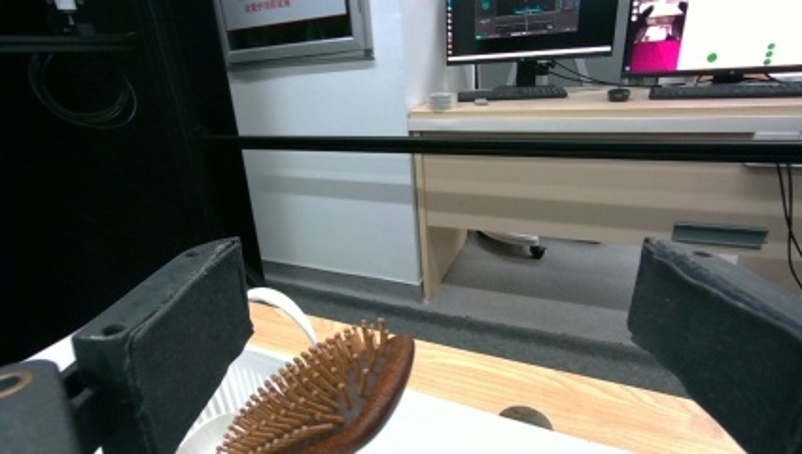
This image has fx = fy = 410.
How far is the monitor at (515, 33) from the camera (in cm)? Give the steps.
Real span: about 58.2 cm
Edges: (447, 33), (613, 33)
Span in pixels = 613 - 447 = 166 px
Distance = focal length * real span / span in pixels = 410 * 58.2 / 166 = 143.7 cm
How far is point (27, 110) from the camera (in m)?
1.12
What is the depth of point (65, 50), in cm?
112.5
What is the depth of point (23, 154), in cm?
112.9
